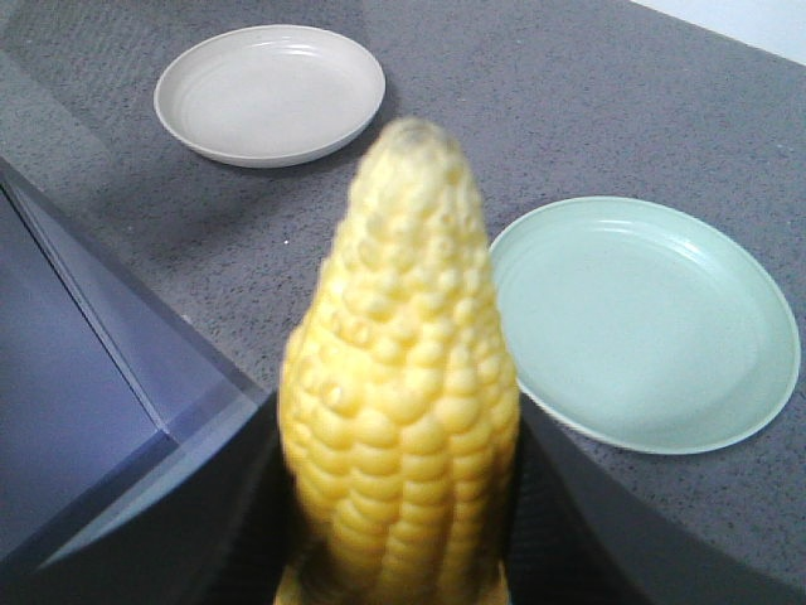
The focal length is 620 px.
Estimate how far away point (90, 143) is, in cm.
53.6
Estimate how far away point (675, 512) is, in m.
0.339
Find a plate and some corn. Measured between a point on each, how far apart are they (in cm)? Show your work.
Plate: at (650, 333), depth ≈ 40.5 cm
Corn: at (398, 387), depth ≈ 8.5 cm
Difference in the image plane ≈ 16.3 cm
Depth difference = 40.5 - 8.5 = 32.0 cm
Distance = √(difference in the image plane² + depth difference²) = √(16.3² + 32.0²) = 35.9 cm
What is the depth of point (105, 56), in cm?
62.1
